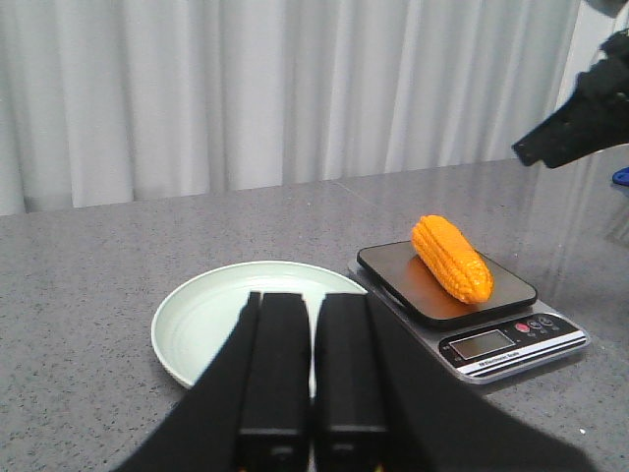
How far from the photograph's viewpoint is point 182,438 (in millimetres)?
66

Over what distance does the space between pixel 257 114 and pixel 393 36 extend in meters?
0.26

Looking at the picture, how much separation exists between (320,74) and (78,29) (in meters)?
0.36

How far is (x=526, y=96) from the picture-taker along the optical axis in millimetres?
1008

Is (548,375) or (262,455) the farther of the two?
(548,375)

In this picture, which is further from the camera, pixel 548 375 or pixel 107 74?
pixel 107 74

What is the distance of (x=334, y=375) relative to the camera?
0.09 m

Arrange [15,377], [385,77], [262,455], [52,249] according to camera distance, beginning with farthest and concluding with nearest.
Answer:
[385,77]
[52,249]
[15,377]
[262,455]

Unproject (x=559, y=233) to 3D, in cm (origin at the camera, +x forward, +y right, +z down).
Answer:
(67.2, 33.8, 2.7)

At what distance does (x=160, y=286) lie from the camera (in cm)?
50.5

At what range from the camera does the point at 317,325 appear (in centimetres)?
10.6

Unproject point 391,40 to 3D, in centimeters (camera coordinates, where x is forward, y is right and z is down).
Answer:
(79.5, 12.5, -28.5)

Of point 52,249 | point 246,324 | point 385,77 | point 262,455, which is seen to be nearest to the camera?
point 262,455

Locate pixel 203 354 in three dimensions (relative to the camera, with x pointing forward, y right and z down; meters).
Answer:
(0.400, -0.092, 0.116)

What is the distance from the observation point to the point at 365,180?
2.831ft

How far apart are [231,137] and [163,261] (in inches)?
11.25

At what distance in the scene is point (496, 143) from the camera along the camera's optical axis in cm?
101.9

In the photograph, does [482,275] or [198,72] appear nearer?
[482,275]

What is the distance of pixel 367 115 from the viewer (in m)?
0.84

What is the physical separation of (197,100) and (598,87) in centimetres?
53.2

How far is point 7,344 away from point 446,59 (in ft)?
2.60

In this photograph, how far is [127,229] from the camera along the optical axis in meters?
0.63

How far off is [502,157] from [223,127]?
61.6cm
